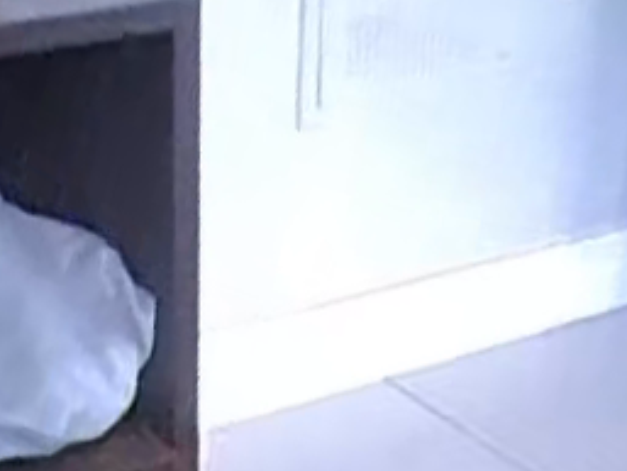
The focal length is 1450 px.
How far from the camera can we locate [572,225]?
6.692 feet

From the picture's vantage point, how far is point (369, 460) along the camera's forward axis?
1.262 metres

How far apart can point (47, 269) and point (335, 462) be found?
40.7 centimetres

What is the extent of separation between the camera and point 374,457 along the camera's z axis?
1.270 meters

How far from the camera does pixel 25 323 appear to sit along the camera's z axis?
0.902m

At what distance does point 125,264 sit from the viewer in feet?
2.953

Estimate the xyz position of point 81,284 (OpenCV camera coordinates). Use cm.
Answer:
(-14.4, 3.0, 89.7)

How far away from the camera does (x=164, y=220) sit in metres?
0.868

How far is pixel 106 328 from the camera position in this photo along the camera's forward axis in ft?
2.926

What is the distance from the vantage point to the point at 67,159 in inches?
35.30

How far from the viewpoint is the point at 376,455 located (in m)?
1.274

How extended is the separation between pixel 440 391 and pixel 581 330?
217mm

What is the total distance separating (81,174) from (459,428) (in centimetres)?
56.2

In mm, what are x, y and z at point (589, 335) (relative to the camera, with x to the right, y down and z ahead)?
(271, 101, 1497)

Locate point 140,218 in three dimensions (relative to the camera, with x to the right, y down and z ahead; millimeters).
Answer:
(-104, -11, 873)
